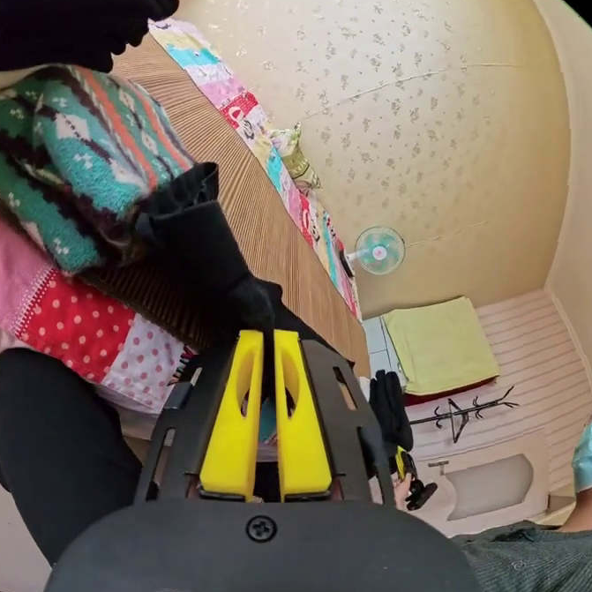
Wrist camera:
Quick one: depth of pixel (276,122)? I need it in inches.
68.4 in.

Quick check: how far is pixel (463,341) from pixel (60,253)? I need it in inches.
139.6 in.

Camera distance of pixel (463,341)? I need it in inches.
108.1 in.

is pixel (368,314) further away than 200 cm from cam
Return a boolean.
True

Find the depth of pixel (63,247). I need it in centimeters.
20.0 cm.

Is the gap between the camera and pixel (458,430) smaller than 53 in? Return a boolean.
False

